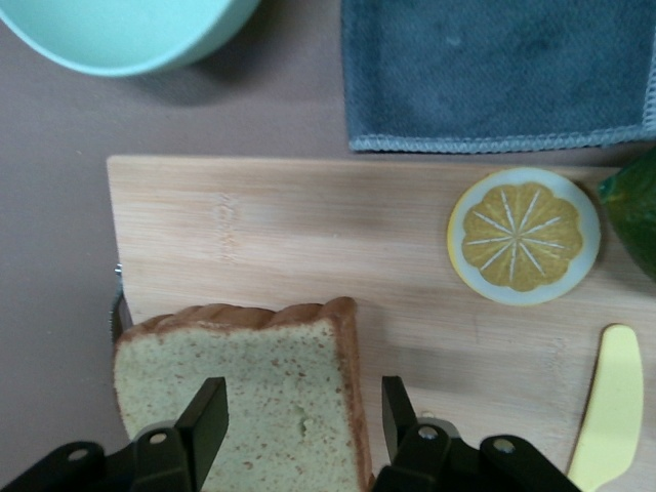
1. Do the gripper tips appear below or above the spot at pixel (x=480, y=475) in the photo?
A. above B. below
A.
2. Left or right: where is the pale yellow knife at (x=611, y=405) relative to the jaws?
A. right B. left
A.
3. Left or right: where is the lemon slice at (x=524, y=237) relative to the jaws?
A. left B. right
B.
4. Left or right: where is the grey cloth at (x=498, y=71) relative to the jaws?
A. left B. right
B.
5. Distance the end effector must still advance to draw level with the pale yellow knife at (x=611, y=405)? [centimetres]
0.8 cm
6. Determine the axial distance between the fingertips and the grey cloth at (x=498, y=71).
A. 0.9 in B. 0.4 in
B.
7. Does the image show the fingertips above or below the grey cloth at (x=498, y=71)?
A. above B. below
B.
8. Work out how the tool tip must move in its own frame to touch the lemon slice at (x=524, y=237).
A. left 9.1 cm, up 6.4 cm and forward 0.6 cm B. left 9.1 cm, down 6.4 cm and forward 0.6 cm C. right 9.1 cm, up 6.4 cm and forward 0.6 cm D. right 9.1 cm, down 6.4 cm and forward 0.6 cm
C.
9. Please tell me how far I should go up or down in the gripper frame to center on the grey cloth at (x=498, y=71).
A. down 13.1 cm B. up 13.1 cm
B.
